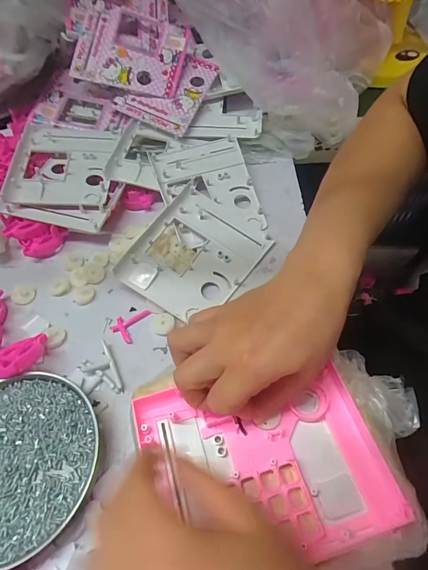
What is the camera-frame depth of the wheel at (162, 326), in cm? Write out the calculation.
Opposite edges: (163, 312), (163, 336)
Physical span across the line of sight ≈ 2.4 cm
Span in the image = 336 - 312 = 24 px
Focal length ≈ 360 px
Depth = focal length × physical span / span in the image = 360 × 2.4 / 24 = 36.0 cm
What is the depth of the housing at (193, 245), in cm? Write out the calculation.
Opposite edges: (235, 209), (156, 305)
Physical span across the line of sight ≈ 13.8 cm
Span in the image = √((235 - 156)² + (305 - 209)²) = 124 px
Depth = focal length × physical span / span in the image = 360 × 13.8 / 124 = 40.1 cm
